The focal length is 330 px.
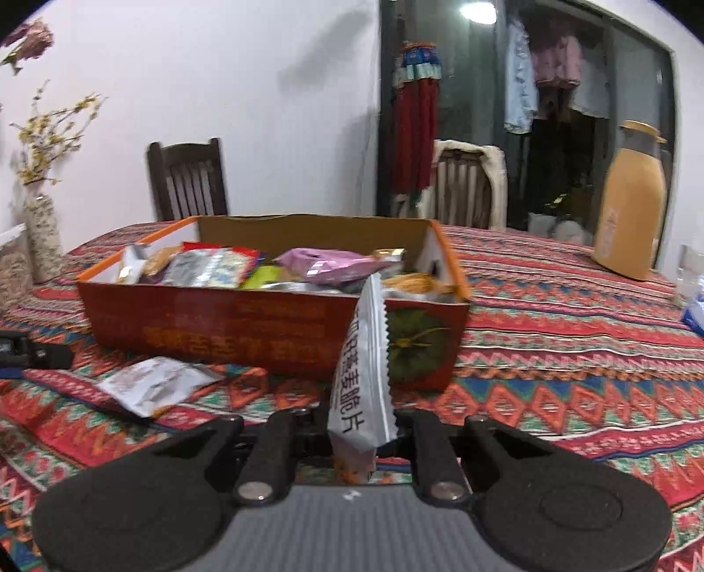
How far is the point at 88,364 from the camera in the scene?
226 millimetres

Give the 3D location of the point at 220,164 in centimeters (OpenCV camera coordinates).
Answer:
(-51.9, -60.0, 110.6)

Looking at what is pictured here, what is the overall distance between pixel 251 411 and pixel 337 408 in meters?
0.127

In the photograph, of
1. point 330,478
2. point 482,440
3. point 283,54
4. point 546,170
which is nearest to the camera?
point 482,440

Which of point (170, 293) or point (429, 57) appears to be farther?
point (429, 57)

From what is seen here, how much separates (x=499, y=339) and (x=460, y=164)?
1471 millimetres

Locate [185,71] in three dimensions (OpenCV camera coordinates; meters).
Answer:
(-0.589, -0.867, 0.796)

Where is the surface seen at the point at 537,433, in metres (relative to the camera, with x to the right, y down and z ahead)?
(0.121, 0.076, 0.181)

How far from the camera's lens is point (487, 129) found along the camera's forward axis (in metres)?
1.677

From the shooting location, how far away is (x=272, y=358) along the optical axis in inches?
8.72

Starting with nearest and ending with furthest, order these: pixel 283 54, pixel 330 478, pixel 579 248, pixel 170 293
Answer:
pixel 330 478
pixel 170 293
pixel 579 248
pixel 283 54

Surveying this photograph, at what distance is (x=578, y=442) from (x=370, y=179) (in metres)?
1.913

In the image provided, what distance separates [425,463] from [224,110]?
150.4 cm

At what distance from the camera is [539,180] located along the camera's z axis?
2.954 m

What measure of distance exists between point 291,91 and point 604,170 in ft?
10.597

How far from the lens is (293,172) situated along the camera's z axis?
1.826m

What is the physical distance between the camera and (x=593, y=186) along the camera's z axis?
2.772 metres

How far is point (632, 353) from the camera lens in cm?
25.3

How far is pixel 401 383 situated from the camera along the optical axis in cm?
21.8

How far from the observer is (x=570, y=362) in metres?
0.246

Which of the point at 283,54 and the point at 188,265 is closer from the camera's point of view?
the point at 188,265

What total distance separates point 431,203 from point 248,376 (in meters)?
1.499

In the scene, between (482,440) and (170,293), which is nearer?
(482,440)
